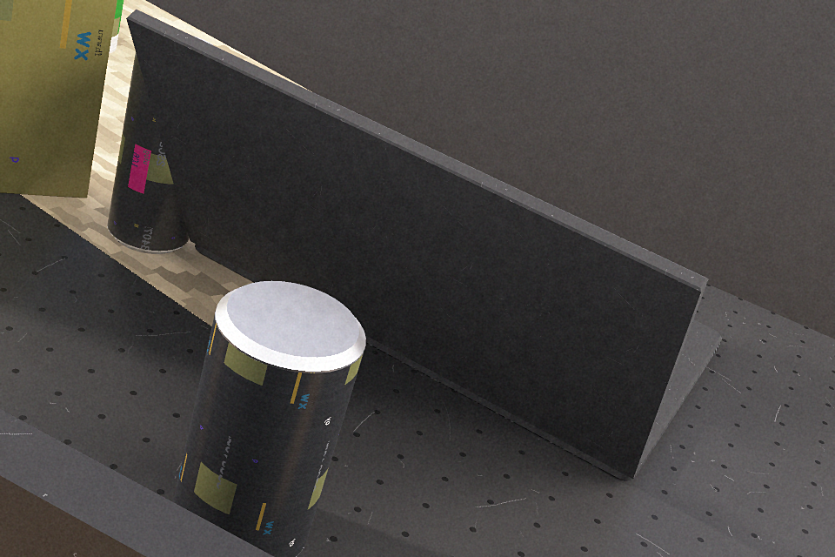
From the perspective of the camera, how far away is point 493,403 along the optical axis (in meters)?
0.694

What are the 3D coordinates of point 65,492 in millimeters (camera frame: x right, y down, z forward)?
(-87, 53, 288)

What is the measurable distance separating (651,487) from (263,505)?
0.266 metres

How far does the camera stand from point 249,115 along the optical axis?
603 millimetres

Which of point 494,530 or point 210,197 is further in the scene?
point 210,197

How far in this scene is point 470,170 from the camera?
54.1cm

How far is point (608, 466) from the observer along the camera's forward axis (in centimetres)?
67.3

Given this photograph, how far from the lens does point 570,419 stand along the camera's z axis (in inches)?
25.83

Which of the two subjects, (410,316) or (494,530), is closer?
(494,530)

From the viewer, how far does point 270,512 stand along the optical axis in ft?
1.678

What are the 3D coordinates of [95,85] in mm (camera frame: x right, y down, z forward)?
(-207, -123, 745)

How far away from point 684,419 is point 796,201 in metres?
0.553

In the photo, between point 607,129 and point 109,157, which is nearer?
point 109,157

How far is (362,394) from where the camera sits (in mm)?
679

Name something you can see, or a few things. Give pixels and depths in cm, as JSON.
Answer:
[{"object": "can", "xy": [270, 412], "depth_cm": 48.3}]

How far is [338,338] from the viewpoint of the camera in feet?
1.622

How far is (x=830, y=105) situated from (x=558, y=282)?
0.734m

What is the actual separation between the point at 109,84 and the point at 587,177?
568 mm
